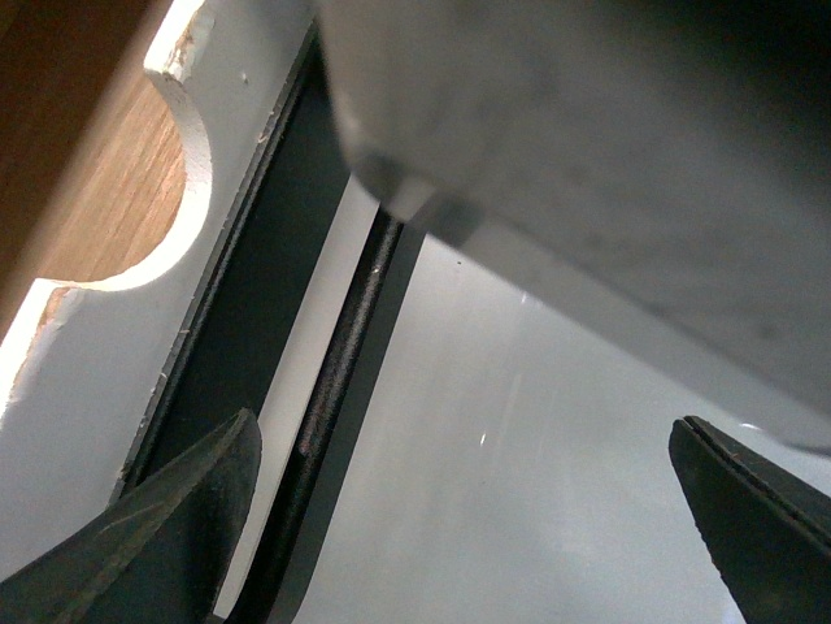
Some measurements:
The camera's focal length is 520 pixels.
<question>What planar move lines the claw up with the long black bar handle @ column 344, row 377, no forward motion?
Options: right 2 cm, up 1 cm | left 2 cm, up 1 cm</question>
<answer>left 2 cm, up 1 cm</answer>
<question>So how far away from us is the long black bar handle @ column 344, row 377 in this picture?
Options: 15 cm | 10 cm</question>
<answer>10 cm</answer>
